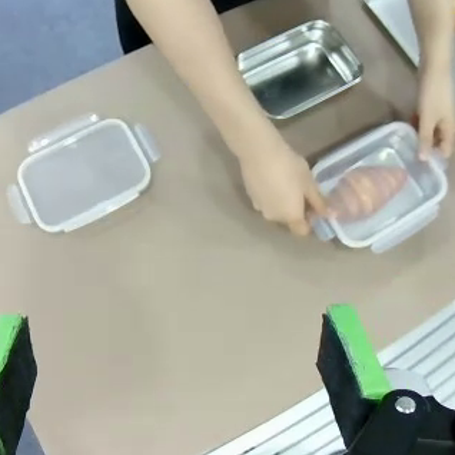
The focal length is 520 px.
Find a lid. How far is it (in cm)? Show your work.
Location: (86, 168)
Edges: (23, 201), (150, 137)
Apparent size = sqrt((150 - 23)**2 + (201 - 137)**2) = 142 px
Real size ~ 21.4 cm
Depth = focal length * real size / apparent size = 520 * 21.4 / 142 = 78.4 cm
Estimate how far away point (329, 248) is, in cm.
72.3
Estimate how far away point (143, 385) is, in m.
0.668
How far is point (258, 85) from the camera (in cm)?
81.7
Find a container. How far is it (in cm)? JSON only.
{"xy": [306, 65], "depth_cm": 82.7}
